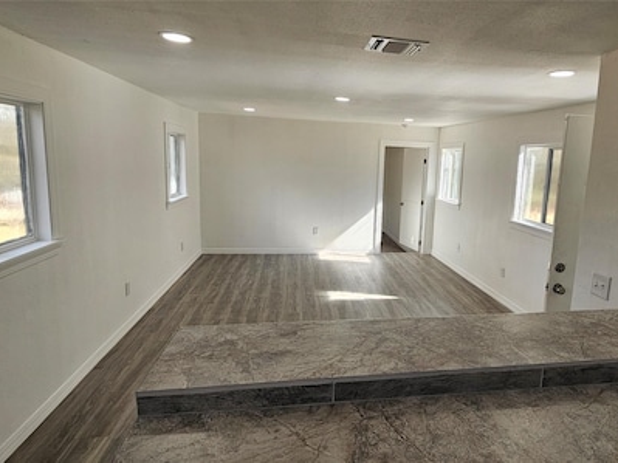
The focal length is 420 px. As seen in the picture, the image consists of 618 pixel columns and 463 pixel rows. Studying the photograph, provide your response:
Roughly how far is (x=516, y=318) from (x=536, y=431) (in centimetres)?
62

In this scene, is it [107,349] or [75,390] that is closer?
[75,390]

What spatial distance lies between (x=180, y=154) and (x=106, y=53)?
135 inches

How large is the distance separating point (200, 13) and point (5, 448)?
7.74 feet

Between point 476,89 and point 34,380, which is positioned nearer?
point 34,380

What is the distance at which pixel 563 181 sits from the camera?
2.81 m

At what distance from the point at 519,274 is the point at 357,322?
356 cm

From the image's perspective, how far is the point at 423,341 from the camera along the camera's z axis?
1.37 meters

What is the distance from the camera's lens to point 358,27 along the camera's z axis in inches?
75.0

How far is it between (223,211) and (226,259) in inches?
32.3

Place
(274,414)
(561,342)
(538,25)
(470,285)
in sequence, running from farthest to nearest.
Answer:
(470,285)
(538,25)
(561,342)
(274,414)

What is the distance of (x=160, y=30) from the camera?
2.20 metres

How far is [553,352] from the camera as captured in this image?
4.16ft

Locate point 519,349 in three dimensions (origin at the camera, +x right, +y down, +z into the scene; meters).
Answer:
(0.69, 0.38, 1.29)

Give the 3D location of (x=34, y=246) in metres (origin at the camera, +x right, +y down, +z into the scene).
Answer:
(-1.55, 0.09, 2.69)

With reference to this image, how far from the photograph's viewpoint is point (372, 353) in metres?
1.30

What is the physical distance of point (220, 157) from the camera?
697 centimetres

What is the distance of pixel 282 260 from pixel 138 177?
2903 millimetres

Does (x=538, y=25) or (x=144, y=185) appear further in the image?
(x=144, y=185)

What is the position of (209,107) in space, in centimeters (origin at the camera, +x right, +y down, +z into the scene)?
(-128, -166, 589)

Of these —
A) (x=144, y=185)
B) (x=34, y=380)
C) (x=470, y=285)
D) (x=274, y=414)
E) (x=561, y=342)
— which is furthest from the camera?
(x=470, y=285)

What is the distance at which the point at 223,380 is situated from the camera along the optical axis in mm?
1173

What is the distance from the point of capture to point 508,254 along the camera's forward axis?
465cm
